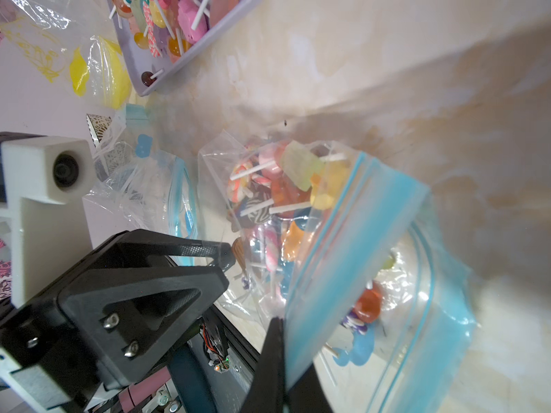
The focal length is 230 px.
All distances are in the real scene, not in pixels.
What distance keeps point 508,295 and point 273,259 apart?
110 mm

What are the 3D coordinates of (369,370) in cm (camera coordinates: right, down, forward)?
(6.0, 9.7, 14.7)

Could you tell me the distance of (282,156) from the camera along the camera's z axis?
13.6cm

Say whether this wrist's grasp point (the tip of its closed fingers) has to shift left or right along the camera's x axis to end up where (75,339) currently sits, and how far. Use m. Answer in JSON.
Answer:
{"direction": "left", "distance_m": 0.118}

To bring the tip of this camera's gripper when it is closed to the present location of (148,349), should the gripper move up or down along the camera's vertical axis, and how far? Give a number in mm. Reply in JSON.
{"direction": "down", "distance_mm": 32}

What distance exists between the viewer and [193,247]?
17.3 centimetres

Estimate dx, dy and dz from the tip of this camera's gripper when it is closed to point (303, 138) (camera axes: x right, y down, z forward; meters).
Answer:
(0.011, -0.085, 0.037)

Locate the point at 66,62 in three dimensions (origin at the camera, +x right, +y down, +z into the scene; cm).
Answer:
(-29.5, -19.0, 33.7)

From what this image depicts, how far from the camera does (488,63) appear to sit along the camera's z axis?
6.6cm

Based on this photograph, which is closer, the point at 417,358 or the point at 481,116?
the point at 481,116

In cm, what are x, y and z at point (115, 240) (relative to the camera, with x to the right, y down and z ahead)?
(-11.9, 2.3, 18.0)

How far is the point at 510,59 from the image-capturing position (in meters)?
0.063

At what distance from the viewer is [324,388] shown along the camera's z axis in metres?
0.198

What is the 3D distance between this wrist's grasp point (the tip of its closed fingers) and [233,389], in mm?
475

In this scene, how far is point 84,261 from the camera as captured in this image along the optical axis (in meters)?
0.159

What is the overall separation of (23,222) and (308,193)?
0.149 meters

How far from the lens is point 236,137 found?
187 mm

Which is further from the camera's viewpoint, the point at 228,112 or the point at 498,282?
the point at 228,112

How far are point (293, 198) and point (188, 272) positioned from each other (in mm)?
76

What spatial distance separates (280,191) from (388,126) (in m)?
0.067

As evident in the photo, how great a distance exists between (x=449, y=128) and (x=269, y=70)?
0.101 metres

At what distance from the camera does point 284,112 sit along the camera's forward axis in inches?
5.44

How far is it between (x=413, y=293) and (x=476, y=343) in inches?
1.07

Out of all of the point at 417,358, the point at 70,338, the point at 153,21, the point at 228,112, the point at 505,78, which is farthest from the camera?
the point at 153,21

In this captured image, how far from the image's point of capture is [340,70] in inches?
4.06

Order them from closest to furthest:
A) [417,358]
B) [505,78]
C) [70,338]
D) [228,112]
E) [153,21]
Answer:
1. [505,78]
2. [417,358]
3. [70,338]
4. [228,112]
5. [153,21]
